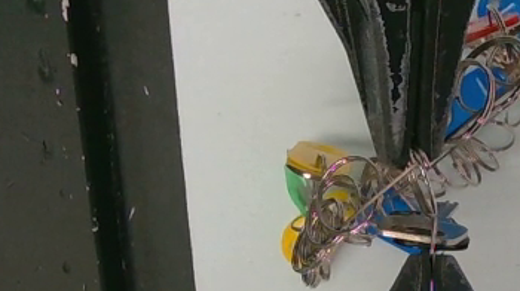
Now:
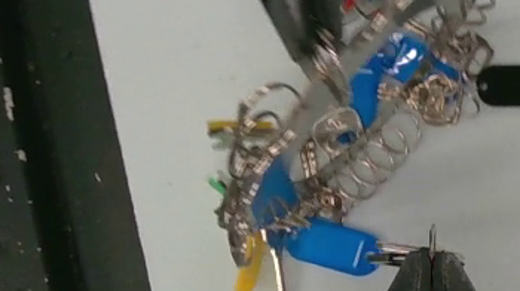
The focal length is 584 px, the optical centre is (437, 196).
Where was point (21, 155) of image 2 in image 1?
[74, 60]
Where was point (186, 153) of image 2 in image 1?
[240, 87]
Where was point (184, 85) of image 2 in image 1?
[248, 15]
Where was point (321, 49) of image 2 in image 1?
moved
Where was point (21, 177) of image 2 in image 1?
[70, 82]
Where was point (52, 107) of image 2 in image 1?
[108, 11]
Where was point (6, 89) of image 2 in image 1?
out of view
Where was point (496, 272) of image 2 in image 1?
out of view
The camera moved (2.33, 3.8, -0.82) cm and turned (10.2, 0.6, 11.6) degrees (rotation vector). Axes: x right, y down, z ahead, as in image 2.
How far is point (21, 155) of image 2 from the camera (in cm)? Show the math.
In image 1: (74, 60)
Lens distortion: too large to triangulate
Estimated depth ≈ 26.8 cm
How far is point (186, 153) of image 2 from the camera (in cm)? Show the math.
In image 1: (240, 87)
Lens distortion: small
Corrected for the turn = (240, 87) rotated by (-10.2, -0.6, -11.6) degrees = (228, 233)
Shift in y = 233 - 153 = 80 px
Pixels from centre = 233 - 196 = 37 px
Depth = (focal length * move down - pixels from centre * move ahead) / shift = (584 * 3.8 - 37 * (-0.82)) / 80 = (2219.2 - (-30.34)) / 80 = 2249.54 / 80 = 28.1 cm
